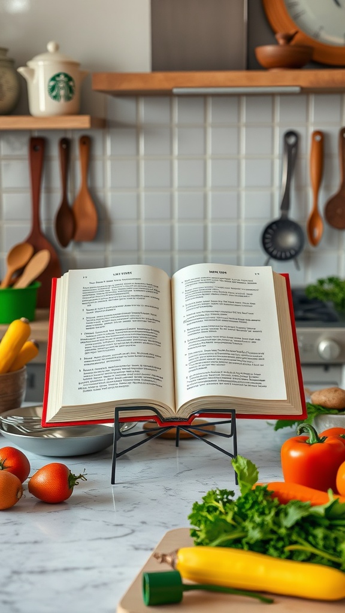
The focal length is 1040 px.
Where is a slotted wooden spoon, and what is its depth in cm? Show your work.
Location: (315, 187)
Endpoints: (314, 246), (318, 130)
Span in the image = √((318 - 314)² + (246 - 130)²) = 116 px
Real span ≈ 28.0 cm
Distance = focal length · real span / span in the image = 1040 · 28.0 / 116 = 251.0 cm
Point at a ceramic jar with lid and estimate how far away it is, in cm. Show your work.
Location: (53, 83)
Endpoints: (48, 43), (57, 115)
Span in the image = √((57 - 48)² + (115 - 43)²) = 73 px
Real span ≈ 16.6 cm
Distance = focal length · real span / span in the image = 1040 · 16.6 / 73 = 236.5 cm
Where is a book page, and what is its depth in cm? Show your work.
Location: (117, 336)
Endpoints: (114, 404), (118, 266)
Span in the image = √((118 - 114)² + (404 - 266)²) = 138 px
Real span ≈ 21.0 cm
Distance = focal length · real span / span in the image = 1040 · 21.0 / 138 = 158.3 cm
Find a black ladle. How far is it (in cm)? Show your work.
Location: (284, 227)
Endpoints: (281, 260), (291, 130)
Span in the image = √((291 - 281)² + (260 - 130)²) = 130 px
Real span ≈ 31.6 cm
Distance = focal length · real span / span in the image = 1040 · 31.6 / 130 = 252.8 cm
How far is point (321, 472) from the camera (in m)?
1.451
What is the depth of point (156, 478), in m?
1.560
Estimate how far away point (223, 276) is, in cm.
160.5
